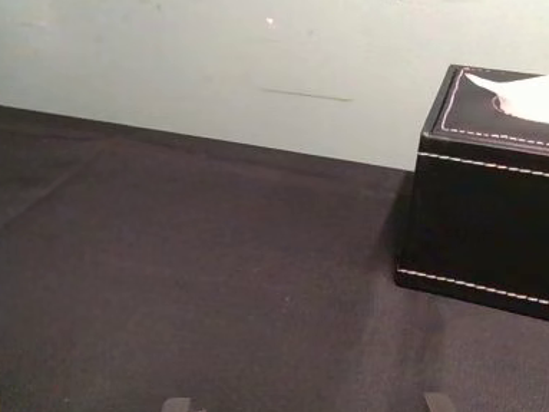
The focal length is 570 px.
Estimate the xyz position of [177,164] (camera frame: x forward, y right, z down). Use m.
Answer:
(0.461, -0.079, -0.033)

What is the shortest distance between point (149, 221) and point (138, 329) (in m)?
0.106

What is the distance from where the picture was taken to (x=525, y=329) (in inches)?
11.85

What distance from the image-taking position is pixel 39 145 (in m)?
0.487

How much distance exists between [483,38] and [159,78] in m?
0.431

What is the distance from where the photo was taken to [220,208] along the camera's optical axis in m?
0.403

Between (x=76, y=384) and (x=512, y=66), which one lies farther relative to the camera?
(x=512, y=66)

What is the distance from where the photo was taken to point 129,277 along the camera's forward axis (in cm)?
33.4

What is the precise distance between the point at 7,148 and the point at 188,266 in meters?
0.237

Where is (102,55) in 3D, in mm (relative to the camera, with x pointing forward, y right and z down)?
(824, -249, -217)

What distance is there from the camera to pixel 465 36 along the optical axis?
64.3 centimetres

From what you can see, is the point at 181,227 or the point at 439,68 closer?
the point at 181,227

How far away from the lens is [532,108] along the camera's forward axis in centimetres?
30.9

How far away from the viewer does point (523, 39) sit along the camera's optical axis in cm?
62.5

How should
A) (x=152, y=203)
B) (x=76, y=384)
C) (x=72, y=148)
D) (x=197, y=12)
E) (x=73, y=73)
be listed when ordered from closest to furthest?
(x=76, y=384)
(x=152, y=203)
(x=72, y=148)
(x=197, y=12)
(x=73, y=73)

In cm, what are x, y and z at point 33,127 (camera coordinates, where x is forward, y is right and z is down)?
(51.9, -22.1, -7.2)

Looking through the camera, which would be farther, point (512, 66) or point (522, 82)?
point (512, 66)

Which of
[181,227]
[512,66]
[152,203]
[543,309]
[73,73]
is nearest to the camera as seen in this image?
[543,309]

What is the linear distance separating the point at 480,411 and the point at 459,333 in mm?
51

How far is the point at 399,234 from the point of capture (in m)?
0.379

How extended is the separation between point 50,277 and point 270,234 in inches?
5.48

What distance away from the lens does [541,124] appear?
294 millimetres

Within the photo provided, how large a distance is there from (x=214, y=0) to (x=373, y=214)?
1.459 ft
